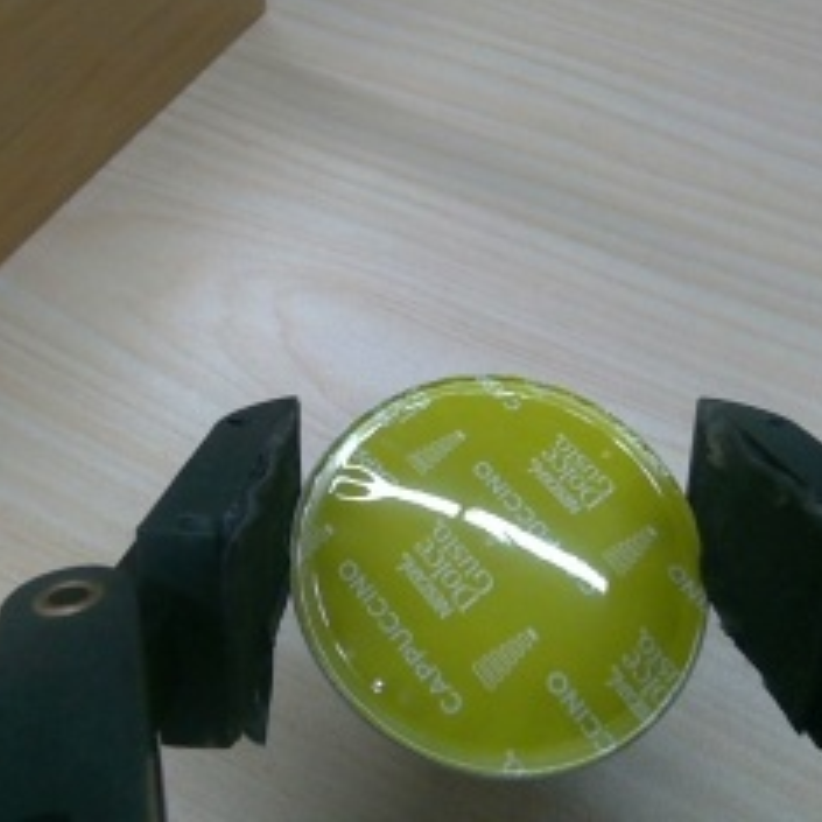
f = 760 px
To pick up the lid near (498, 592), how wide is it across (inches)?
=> Roughly 2 inches.
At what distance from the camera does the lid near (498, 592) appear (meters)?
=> Depth: 0.08 meters.
